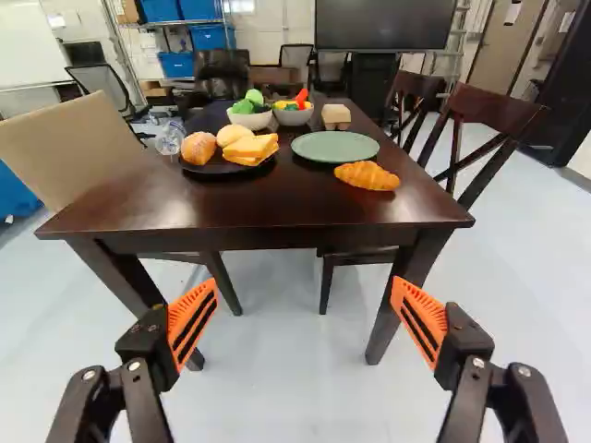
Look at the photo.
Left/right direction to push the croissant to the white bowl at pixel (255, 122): left.
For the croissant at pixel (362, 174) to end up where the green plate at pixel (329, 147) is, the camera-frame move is 2 in left, 5 in up and 8 in forward.
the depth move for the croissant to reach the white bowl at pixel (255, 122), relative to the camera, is farther
